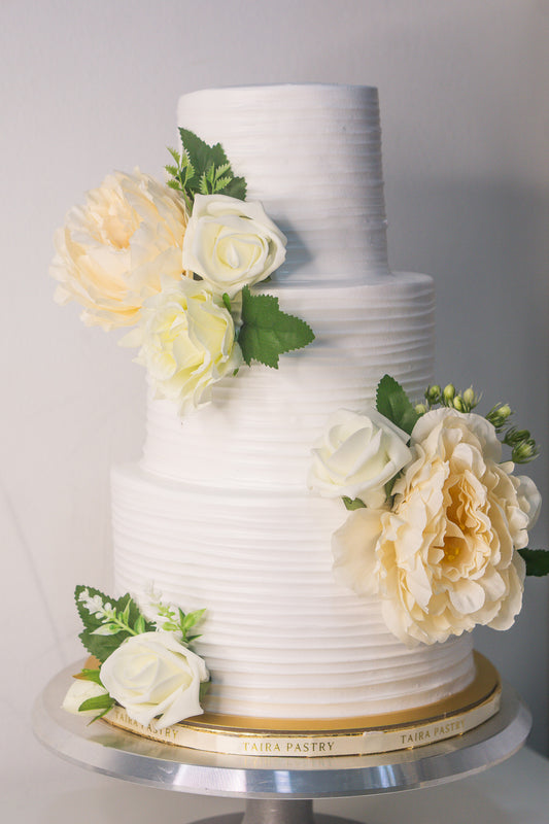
[request] How far into the scene is point <35, 43>, counting from the camera? No need to be exact.
[reply] Point <35, 43> lies at roughly 131 cm from the camera.
[request] depth of the three-tier wedding cake at pixel <280, 450>
No need to be exact.
[reply] The distance from the camera to the three-tier wedding cake at pixel <280, 450> is 103 cm.
[request] Depth to the floral arrangement on cake at pixel <180, 271>, please. No need to be exact.
[reply] The floral arrangement on cake at pixel <180, 271> appears at a camera distance of 104 cm.
[request] If I'm looking through this camera, how far away is the green foliage sprig at pixel <493, 416>? No need to be exact.
[reply] The distance from the camera to the green foliage sprig at pixel <493, 416> is 105 cm.
[request] Depth ordering question: point <238, 281> in front of point <66, 568> relative to the camera? (yes/no)
[reply] yes
[request] If I'm looking through this camera, how far away is point <391, 449>? No need to be exact.
[reply] Seen from the camera, point <391, 449> lies at a depth of 99 cm.
[request] Using depth, how far is point <35, 43> from the green foliage sprig at pixel <493, 416>? No need to be exact.
[reply] Taking depth into account, point <35, 43> and the green foliage sprig at pixel <493, 416> are 51 cm apart.
